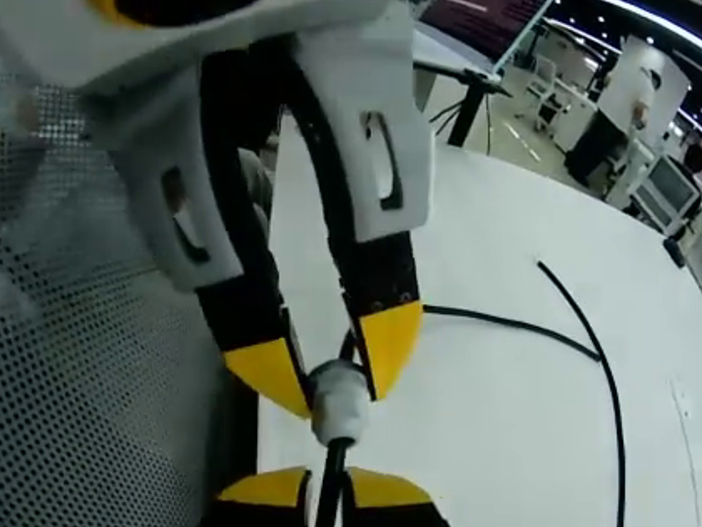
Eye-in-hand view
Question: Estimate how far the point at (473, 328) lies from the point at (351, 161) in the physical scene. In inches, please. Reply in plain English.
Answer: A string stretched from the point at (351, 161) to the point at (473, 328) would measure 10.2 inches.

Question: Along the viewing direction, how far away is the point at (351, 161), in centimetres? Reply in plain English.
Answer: The point at (351, 161) lies at roughly 8.6 centimetres from the camera.

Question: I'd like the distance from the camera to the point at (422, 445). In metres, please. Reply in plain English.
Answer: The point at (422, 445) has a depth from the camera of 0.219 metres.

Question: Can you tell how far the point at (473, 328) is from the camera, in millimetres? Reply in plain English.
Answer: Relative to the camera, the point at (473, 328) sits at a depth of 304 millimetres.

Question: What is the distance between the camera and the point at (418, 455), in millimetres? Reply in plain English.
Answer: From the viewpoint of this photo, the point at (418, 455) is 213 millimetres away.

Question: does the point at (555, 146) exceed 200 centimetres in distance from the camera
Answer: yes

